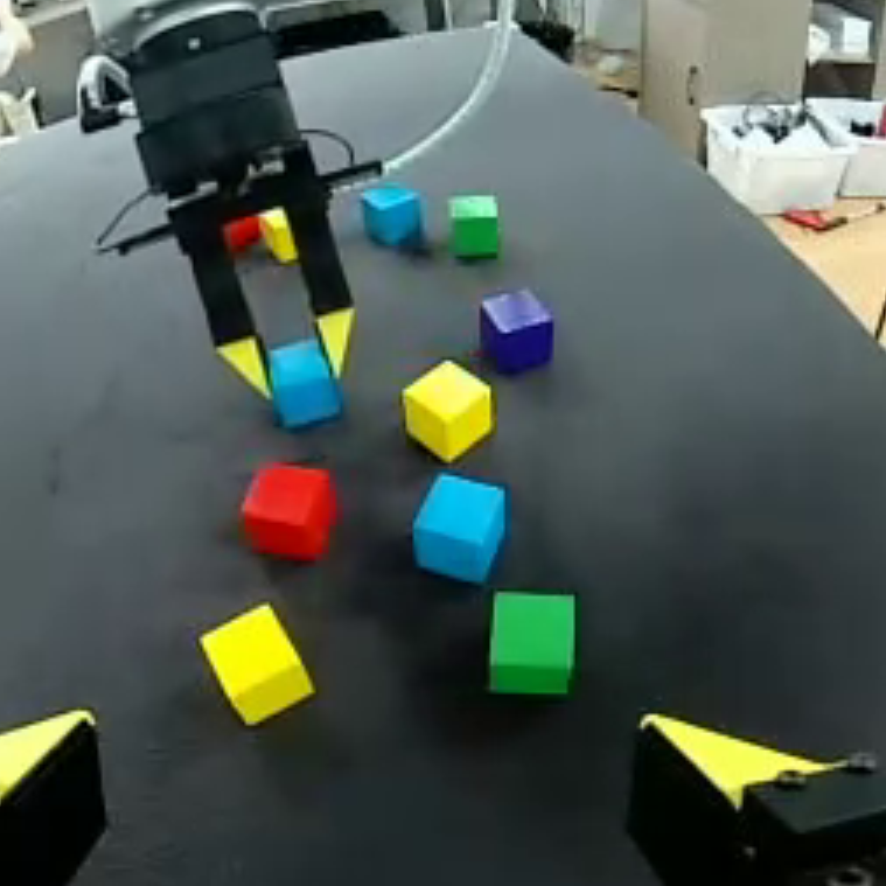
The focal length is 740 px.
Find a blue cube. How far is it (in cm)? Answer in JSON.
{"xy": [464, 513], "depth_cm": 30.0}
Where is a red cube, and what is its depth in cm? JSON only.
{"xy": [295, 502], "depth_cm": 31.7}
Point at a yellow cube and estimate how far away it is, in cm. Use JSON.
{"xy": [264, 677], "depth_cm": 26.2}
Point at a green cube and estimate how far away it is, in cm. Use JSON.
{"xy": [534, 625], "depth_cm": 26.1}
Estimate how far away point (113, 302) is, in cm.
50.0
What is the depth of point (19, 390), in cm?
44.8
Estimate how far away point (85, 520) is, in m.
0.364
